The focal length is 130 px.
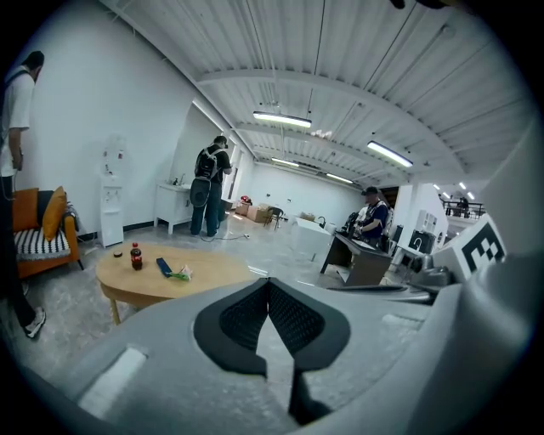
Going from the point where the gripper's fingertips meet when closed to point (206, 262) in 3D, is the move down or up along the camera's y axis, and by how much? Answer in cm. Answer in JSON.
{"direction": "down", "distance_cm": 28.0}

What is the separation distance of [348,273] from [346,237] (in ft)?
2.077

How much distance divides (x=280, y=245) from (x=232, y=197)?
3.284 m

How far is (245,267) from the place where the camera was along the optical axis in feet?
3.095

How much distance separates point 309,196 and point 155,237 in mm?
5031

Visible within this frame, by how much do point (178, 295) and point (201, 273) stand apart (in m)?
0.221

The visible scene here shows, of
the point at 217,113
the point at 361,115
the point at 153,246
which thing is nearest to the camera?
the point at 153,246

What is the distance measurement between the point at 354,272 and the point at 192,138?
3.708 m

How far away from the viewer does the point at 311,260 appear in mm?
2540

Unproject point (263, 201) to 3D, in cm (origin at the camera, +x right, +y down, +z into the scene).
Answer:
(-27.0, -62.3, 535.9)

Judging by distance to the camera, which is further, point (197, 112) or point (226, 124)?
point (226, 124)

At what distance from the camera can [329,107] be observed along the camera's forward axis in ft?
6.097

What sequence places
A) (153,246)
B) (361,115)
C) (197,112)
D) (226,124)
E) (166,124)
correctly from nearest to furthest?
1. (153,246)
2. (166,124)
3. (361,115)
4. (197,112)
5. (226,124)

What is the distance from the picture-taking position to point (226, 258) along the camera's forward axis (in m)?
0.983

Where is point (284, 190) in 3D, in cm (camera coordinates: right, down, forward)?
(61.1, -106.8, 520.6)

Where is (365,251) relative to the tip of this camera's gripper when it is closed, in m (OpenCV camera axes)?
(1.032, 0.329, 1.061)

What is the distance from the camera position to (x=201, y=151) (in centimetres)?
188.8

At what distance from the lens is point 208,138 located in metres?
2.850

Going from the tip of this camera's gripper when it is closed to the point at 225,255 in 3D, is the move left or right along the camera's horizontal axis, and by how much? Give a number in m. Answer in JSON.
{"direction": "left", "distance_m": 0.378}

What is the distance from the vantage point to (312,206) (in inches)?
202.24

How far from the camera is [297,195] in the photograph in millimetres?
5167

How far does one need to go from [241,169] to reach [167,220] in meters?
3.933

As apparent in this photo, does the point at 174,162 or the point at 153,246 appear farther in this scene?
the point at 174,162

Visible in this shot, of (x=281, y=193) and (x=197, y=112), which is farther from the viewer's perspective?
(x=281, y=193)

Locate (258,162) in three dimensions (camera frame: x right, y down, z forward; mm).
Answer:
(-447, -2267, 5145)

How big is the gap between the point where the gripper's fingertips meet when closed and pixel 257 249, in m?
2.413

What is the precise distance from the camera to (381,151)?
2.026m
